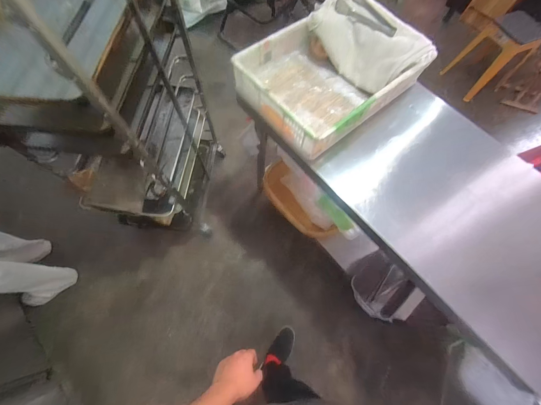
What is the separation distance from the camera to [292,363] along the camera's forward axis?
1.23 metres

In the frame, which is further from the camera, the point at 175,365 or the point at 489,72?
the point at 489,72

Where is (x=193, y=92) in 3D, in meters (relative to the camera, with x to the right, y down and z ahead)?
(-0.372, -0.533, 1.147)

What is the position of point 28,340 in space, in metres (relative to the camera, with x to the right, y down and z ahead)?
(-1.178, 0.675, 1.150)

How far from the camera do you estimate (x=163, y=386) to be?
118.0cm

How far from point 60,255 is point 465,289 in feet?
7.19

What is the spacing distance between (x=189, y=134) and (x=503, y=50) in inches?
90.42

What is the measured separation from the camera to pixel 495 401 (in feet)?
3.33

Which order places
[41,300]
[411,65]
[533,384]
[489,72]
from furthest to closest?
[489,72], [41,300], [533,384], [411,65]

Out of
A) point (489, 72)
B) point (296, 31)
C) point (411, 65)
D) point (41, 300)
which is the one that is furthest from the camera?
point (489, 72)

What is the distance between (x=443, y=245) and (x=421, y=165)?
1.490ft

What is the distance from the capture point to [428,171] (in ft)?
4.12

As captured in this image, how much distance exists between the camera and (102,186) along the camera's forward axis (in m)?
0.81

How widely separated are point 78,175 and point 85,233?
2.315 ft

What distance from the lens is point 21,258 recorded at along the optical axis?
3.919 feet

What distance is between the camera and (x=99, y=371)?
121.5 cm

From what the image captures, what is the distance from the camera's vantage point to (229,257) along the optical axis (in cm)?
142.1

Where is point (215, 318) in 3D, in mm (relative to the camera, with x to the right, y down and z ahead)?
(-306, 644, 1312)

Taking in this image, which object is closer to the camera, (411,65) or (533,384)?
(411,65)

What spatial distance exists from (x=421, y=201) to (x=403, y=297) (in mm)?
558

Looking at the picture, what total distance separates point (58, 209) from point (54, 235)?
5.88 inches

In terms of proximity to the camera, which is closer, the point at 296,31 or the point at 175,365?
the point at 296,31

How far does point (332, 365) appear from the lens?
121.4 cm
